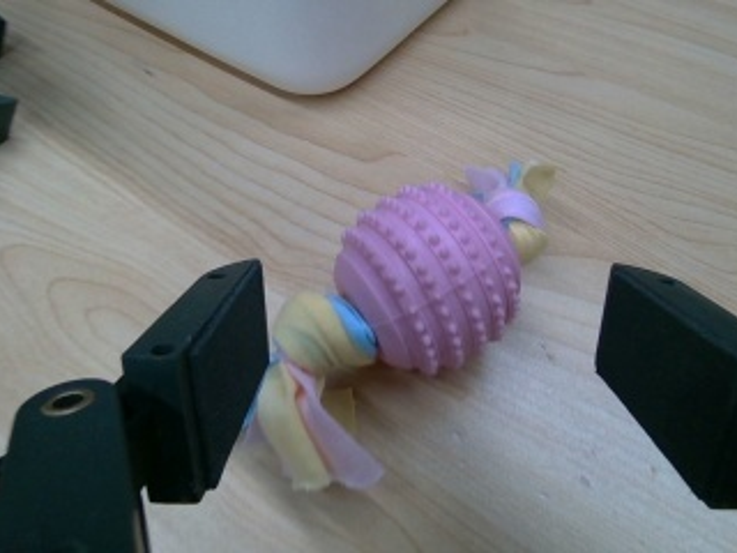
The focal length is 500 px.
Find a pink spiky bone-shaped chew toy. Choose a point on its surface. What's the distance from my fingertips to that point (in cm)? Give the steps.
Where the fingertips would meet: at (430, 305), depth ≈ 11.2 cm
Pink spiky bone-shaped chew toy: at (441, 245), depth ≈ 13.3 cm
Forward = object depth - fingertip depth = 13.3 - 11.2 = 2.1 cm
Right of the fingertips ≈ 0.5 cm
Down from the fingertips ≈ -1.5 cm
Distance = sqrt(forward^2 + right^2 + down^2) = sqrt(2.1^2 + 0.5^2 + (-1.5)^2) = 2.6 cm
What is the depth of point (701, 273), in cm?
19.2
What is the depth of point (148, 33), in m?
0.27
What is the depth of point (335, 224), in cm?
20.4
